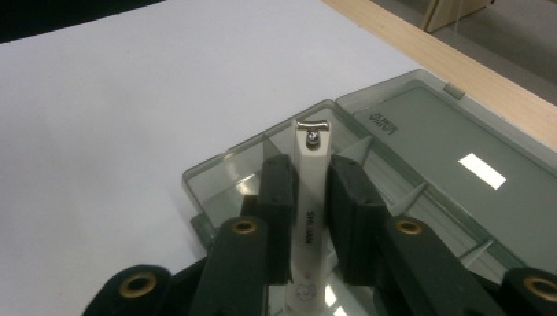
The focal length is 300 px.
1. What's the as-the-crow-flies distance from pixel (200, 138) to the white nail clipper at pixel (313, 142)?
approximately 20.2 cm
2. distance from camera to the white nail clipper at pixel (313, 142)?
approximately 8.2 cm
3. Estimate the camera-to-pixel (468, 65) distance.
approximately 37.1 cm
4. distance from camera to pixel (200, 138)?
approximately 26.8 cm
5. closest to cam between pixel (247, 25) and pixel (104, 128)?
pixel (104, 128)
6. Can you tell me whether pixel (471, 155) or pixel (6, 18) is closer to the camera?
pixel (471, 155)
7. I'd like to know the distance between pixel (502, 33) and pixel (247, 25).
approximately 181.5 cm
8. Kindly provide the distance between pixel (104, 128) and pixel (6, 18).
approximately 31.8 cm
